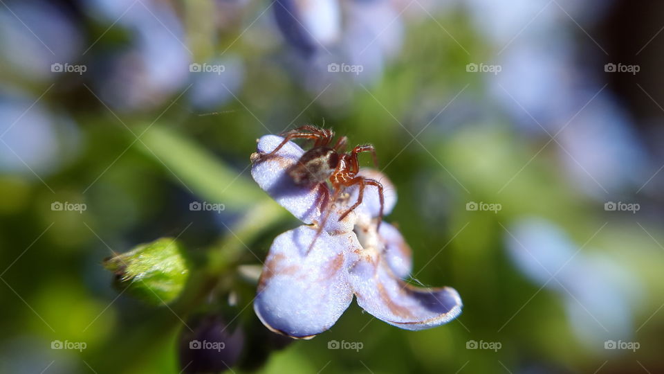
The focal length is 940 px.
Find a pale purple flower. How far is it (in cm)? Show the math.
Pixel: (337, 257)
Endpoints: (252, 174), (424, 328)
Span in pixels = sqrt((424 - 252)**2 + (328 - 174)**2) = 231 px
Real span ~ 1.0 cm
Depth = focal length * real span / span in pixels = 940 * 1.0 / 231 = 4.1 cm
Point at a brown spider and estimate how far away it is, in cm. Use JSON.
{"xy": [330, 166], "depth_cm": 4.4}
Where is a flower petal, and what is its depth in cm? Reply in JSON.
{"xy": [305, 282], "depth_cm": 4.0}
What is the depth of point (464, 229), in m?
0.062
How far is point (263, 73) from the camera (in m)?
0.060
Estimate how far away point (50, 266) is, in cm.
5.7
